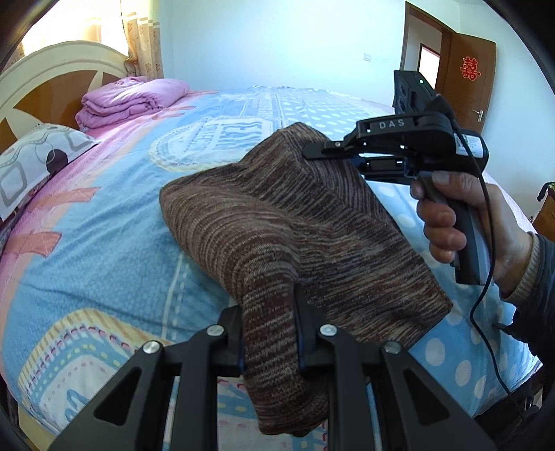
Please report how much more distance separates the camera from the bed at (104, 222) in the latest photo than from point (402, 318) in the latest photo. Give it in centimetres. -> Approx. 5.5 cm
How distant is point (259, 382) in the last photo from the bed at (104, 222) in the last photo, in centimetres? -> Approx. 21.8 cm
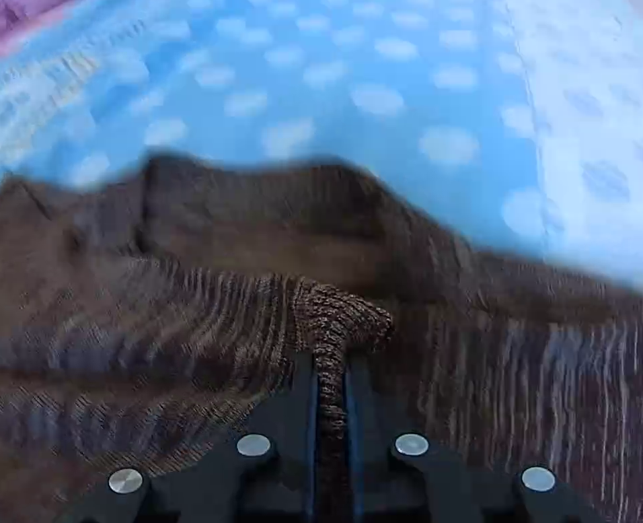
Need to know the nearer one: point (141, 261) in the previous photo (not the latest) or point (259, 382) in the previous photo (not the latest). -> Point (259, 382) in the previous photo (not the latest)
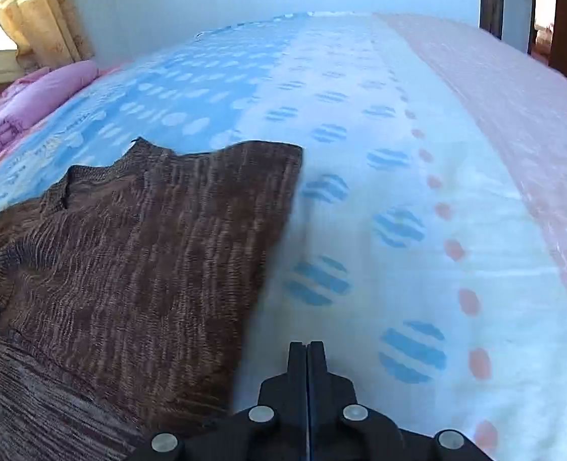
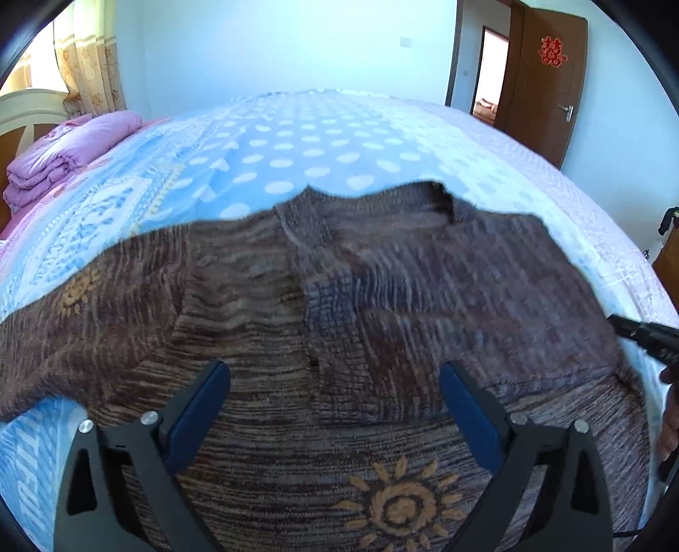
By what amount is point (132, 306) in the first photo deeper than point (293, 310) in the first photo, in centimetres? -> Approx. 3.6 cm
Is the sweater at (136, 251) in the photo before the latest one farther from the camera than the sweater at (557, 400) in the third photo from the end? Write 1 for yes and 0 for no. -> 1
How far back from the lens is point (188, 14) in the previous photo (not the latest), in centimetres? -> Approx. 147.7 cm
